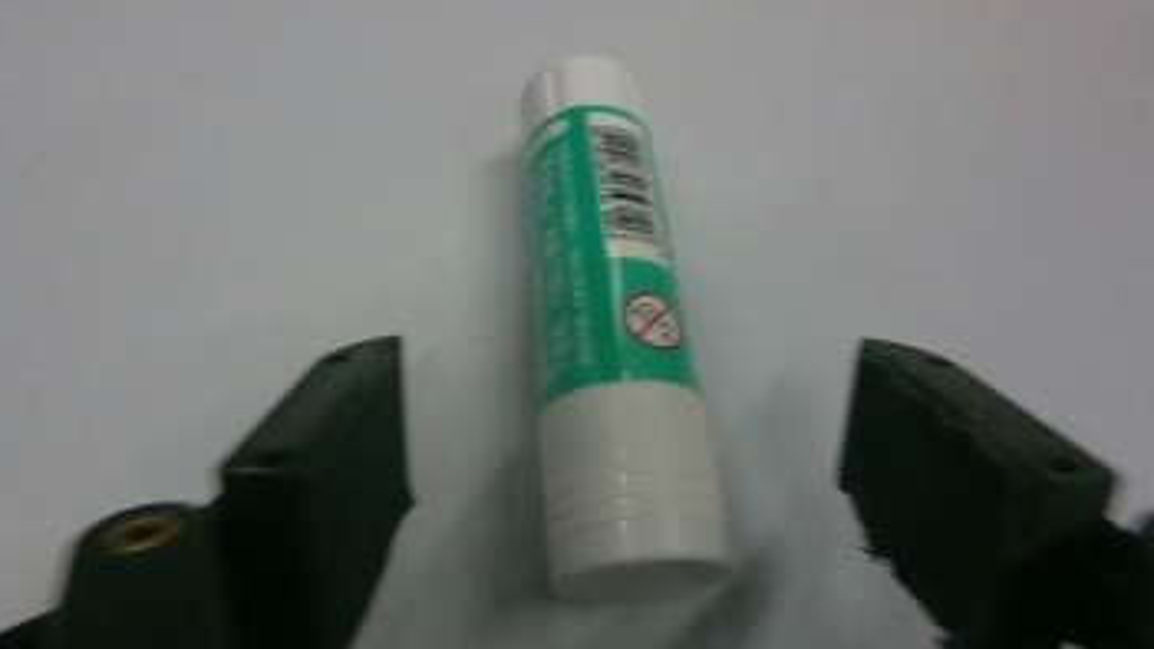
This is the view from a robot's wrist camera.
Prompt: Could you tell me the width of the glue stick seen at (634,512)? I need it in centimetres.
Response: About 2.2 centimetres, judging by the image.

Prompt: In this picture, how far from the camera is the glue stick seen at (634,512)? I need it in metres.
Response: Close to 0.094 metres.

